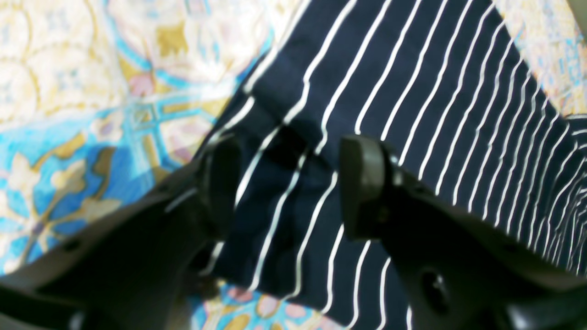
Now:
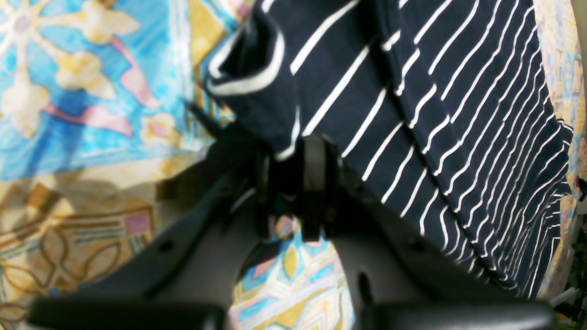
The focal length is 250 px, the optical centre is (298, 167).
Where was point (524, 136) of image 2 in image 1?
[525, 148]
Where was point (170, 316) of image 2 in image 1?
on the gripper
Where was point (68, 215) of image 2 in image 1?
out of view
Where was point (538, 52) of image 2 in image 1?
[521, 62]
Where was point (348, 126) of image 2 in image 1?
[304, 215]
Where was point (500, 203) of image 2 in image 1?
[513, 222]
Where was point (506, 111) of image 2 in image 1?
[491, 133]
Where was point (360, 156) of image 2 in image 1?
[322, 235]
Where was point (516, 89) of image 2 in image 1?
[499, 108]
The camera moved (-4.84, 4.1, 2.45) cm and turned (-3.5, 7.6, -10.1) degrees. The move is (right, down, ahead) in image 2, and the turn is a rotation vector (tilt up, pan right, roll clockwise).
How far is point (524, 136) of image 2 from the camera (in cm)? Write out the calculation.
Same point in image 1: (525, 148)
Lens distortion: small
Corrected for the turn = (525, 148) rotated by (3.5, -7.6, 10.1) degrees = (472, 169)
Shift in x = 472 - 524 = -52 px
Pixels from centre = 472 - 298 = 174 px
Depth = (focal length * move right - pixels from centre * move ahead) / shift = (250 * (-4.84) - 174 * 2.45) / (-52) = (-1210 - 426.3) / (-52) = -1636.3 / (-52) = 31.5 cm
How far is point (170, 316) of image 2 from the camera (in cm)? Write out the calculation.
Same point in image 1: it moves with the camera, so can't triangulate
Depth by eye: about 3.8 cm
